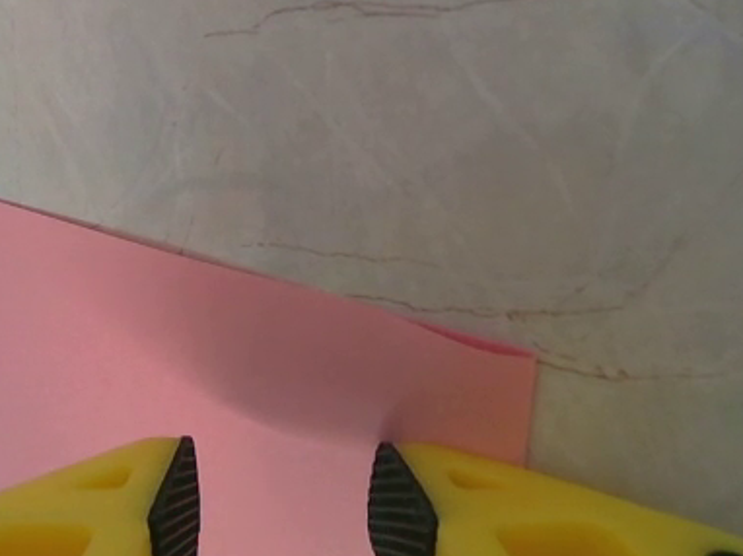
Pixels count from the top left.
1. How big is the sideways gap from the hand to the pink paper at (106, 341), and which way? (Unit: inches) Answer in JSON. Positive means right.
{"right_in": -1.1}
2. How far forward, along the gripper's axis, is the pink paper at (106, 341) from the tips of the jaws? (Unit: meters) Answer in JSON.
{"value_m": 0.024}
